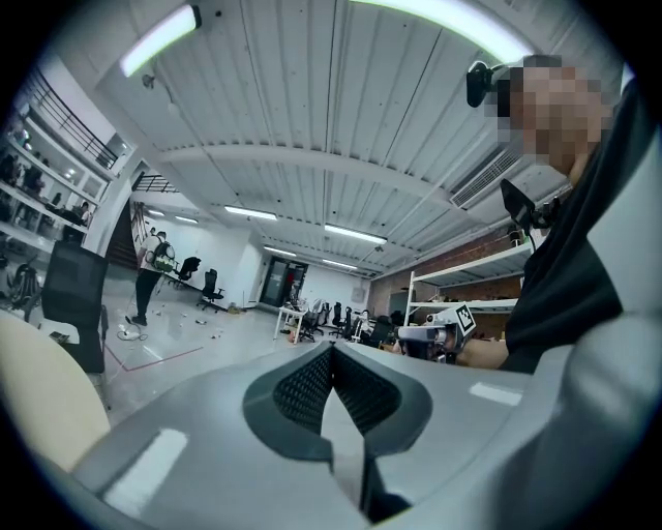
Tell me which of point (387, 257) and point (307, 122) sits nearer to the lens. Point (307, 122).
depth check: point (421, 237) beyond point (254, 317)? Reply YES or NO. NO.
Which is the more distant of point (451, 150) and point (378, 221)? Point (378, 221).
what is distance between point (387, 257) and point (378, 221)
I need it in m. Around 1.80 m.
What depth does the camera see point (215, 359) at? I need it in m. Around 1.67 m.
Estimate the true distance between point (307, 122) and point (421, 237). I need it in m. Around 2.98 m.
